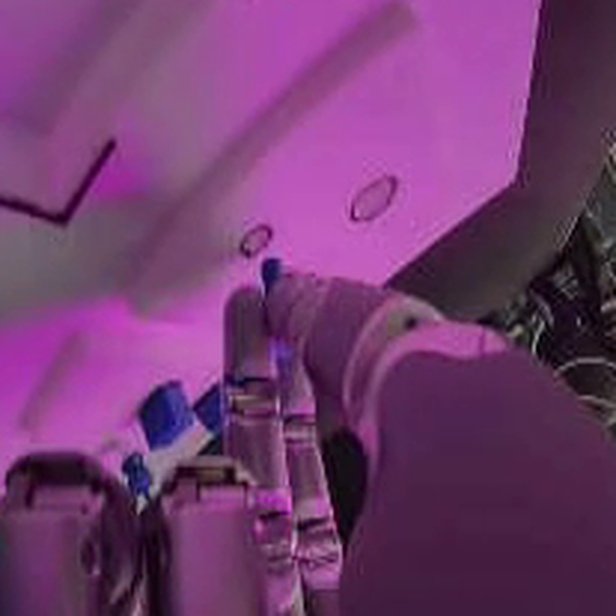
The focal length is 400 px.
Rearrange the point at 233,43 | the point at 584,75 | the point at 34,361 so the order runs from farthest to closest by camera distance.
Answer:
the point at 584,75 → the point at 34,361 → the point at 233,43

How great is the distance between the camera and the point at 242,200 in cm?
12.8

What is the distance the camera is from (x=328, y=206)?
0.513 feet

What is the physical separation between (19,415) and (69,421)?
0.088 ft

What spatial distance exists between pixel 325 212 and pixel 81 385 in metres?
0.11

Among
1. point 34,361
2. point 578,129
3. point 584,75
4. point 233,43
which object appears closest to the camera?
point 233,43

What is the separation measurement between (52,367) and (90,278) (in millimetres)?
37

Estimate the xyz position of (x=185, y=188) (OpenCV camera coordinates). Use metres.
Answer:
(-0.035, -0.028, 0.116)

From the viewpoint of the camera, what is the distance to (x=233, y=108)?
10.5cm

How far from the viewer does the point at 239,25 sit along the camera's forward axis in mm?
86

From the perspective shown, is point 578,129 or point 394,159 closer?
point 394,159

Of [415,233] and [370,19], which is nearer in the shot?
[370,19]

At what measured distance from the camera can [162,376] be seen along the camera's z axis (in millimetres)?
178

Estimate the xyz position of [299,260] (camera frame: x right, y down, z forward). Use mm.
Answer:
(-4, -16, 173)

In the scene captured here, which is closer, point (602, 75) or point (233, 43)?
point (233, 43)

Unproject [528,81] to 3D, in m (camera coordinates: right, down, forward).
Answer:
(0.093, -0.088, 0.160)

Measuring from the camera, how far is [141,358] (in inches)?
6.34

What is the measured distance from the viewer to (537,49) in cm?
14.2

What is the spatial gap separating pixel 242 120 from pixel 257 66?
1.4 cm

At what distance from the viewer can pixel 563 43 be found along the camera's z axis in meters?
0.15

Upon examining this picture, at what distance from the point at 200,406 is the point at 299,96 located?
145 millimetres

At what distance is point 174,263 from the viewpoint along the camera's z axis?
5.25 inches

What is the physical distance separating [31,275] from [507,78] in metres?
0.18
